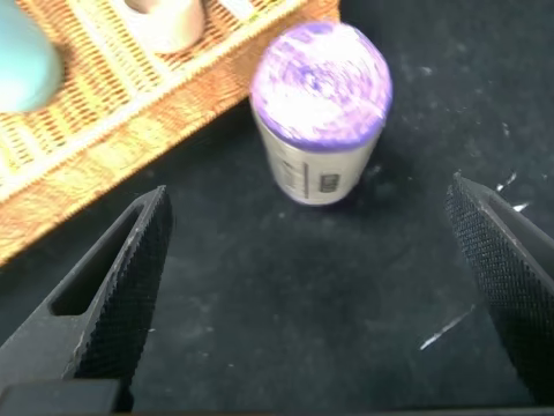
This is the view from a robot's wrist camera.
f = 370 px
[INFO] front-most of the spot at 364,268, the spot at 546,247: the spot at 546,247
[INFO] the roll at 321,113 distance to camera: 16.3 centimeters
[INFO] camera proximity the spot at 367,26 vs the spot at 431,347: the spot at 431,347
[INFO] the spot at 435,234 depth (from camera): 26.3 centimeters
[INFO] the spot at 429,279 z-depth: 25.7 centimeters
[INFO] camera depth of the spot at 129,126: 23.3 centimeters
[INFO] the spot at 546,247 / the roll at 321,113 distance: 10.2 centimeters
